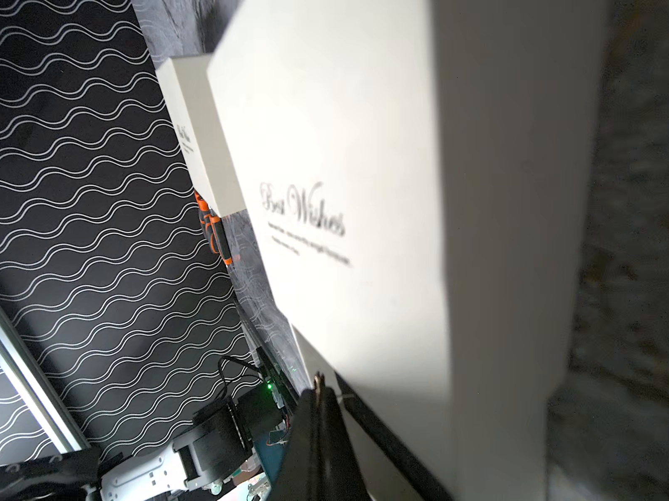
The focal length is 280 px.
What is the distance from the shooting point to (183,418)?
685 mm

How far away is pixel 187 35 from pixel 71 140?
44.3cm

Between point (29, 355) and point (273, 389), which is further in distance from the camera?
point (29, 355)

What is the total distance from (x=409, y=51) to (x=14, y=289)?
29.18 inches

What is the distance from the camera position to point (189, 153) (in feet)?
0.592

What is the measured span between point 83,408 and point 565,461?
2.655ft

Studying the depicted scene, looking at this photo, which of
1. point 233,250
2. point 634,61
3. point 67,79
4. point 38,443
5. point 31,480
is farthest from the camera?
point 38,443

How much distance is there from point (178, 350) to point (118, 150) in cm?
42.3

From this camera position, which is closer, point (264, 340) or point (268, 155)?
point (268, 155)

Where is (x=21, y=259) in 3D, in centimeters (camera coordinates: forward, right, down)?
(47.4, -56.3, 1.4)

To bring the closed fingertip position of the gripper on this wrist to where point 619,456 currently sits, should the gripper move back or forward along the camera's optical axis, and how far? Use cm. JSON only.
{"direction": "back", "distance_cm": 3.7}

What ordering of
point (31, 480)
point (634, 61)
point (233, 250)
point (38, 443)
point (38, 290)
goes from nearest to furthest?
point (634, 61), point (31, 480), point (233, 250), point (38, 290), point (38, 443)

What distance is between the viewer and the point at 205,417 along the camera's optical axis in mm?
388

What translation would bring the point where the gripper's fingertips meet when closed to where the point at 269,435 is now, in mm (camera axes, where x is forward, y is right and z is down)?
(338, -98, 218)

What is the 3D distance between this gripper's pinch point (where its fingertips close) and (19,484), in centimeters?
26.1

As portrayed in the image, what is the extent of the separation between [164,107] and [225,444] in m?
0.577

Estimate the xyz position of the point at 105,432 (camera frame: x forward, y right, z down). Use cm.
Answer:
(59.8, -50.6, 37.4)

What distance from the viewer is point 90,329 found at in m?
0.548

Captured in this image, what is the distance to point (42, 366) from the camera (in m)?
0.516

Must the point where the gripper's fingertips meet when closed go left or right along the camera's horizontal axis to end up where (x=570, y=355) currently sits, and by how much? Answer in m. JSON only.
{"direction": "right", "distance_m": 0.052}

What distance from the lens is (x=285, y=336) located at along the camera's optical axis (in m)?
0.307

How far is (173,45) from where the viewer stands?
27.1cm

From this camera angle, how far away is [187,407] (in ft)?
2.241

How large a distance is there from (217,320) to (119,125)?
43.9 centimetres

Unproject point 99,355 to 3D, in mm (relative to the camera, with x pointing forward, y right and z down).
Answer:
(563, -493, 204)

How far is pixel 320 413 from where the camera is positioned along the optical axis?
80mm

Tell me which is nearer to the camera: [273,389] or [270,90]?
[270,90]
